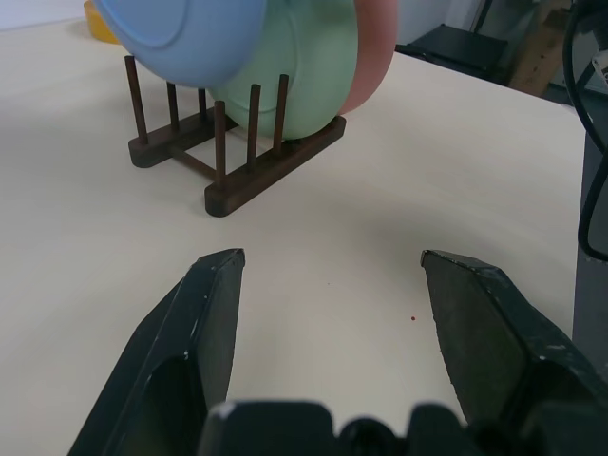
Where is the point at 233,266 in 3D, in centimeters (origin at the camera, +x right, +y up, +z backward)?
(-1.6, -0.8, -8.6)

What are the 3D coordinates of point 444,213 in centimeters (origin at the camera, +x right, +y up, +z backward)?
(13.3, 1.6, -35.4)

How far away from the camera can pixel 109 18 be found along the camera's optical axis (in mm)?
240

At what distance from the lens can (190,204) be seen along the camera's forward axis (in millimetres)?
321

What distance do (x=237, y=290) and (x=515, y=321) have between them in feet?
0.196

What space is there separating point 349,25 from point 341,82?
0.147 feet

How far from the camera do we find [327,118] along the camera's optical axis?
0.352m

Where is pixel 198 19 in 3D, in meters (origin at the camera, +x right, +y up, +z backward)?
(-0.060, 0.121, -0.212)

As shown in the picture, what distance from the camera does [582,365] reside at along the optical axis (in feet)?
0.207

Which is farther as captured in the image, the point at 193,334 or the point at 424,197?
the point at 424,197

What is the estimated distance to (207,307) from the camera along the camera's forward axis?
0.068 m

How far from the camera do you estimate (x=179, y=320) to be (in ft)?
0.213

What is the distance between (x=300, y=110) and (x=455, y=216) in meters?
0.175

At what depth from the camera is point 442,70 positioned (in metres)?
0.660

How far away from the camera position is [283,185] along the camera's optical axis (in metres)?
0.356

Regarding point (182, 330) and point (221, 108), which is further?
point (221, 108)

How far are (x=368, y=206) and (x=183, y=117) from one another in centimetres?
23.3

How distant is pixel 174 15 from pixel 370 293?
0.219 meters

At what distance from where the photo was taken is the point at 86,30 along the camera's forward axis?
0.573 metres

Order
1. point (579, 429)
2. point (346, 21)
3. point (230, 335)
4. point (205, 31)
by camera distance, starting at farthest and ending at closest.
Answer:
point (346, 21)
point (205, 31)
point (230, 335)
point (579, 429)

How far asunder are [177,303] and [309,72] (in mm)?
288

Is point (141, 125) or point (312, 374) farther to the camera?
point (141, 125)

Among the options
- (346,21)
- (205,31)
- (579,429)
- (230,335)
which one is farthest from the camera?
(346,21)
